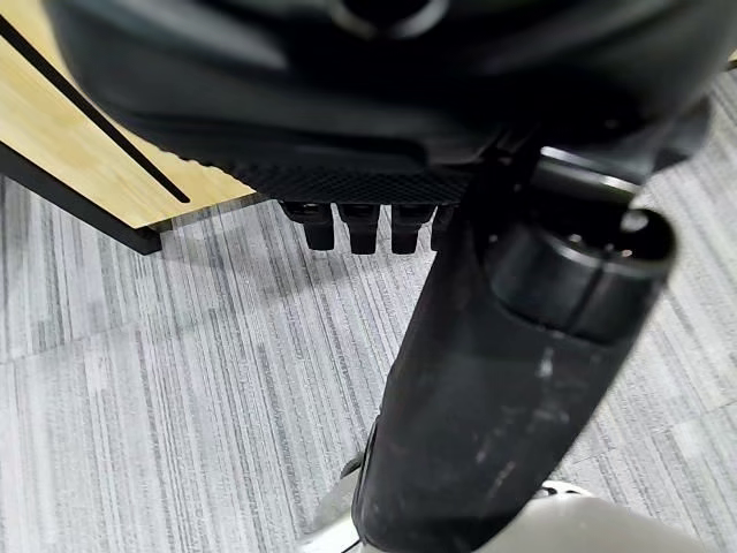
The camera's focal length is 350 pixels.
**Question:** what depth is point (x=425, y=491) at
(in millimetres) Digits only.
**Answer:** 77

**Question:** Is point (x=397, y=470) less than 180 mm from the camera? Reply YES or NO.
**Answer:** YES

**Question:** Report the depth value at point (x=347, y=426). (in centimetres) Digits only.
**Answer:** 59.5

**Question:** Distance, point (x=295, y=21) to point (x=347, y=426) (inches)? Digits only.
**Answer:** 24.3

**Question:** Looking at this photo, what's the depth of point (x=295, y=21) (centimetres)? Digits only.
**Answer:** 3.8

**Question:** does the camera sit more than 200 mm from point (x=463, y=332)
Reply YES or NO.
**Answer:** NO

